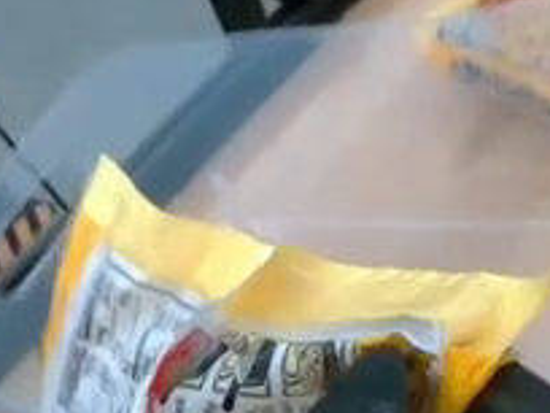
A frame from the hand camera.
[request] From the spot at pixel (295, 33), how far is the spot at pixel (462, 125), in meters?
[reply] Roughly 0.113 m.
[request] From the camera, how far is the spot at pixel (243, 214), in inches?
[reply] Roughly 13.9 in.
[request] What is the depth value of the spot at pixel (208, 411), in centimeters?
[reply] Roughly 11.6 cm.
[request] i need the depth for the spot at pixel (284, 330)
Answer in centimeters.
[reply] Roughly 11.6 cm.
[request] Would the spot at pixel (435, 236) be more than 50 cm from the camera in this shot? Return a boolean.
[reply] False
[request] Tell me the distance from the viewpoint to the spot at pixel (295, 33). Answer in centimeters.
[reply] Roughly 42.0 cm.
